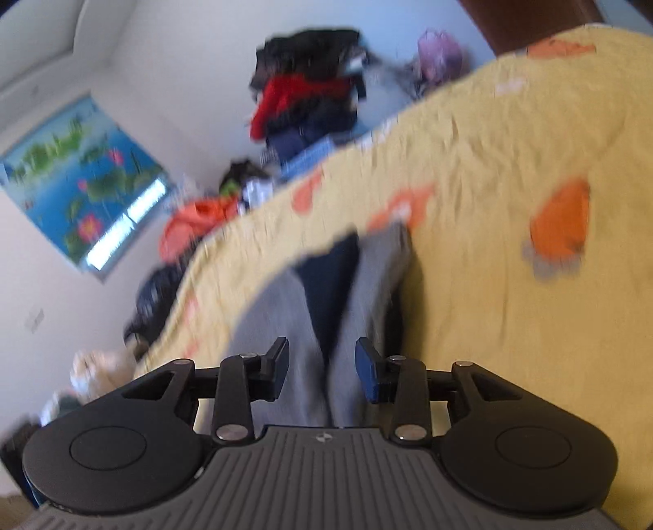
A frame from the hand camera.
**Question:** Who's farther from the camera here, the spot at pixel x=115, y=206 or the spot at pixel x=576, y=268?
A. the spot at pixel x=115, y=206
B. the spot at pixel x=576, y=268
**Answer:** A. the spot at pixel x=115, y=206

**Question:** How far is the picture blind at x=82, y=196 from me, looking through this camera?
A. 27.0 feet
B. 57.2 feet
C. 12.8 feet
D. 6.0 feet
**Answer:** D. 6.0 feet

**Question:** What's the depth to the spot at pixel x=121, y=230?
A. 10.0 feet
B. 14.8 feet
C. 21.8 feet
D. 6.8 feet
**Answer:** D. 6.8 feet

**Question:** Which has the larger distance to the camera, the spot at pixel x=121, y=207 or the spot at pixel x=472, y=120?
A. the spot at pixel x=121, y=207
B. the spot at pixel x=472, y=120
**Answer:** A. the spot at pixel x=121, y=207

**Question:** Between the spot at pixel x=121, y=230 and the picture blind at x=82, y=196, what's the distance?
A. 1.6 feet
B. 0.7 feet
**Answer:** A. 1.6 feet

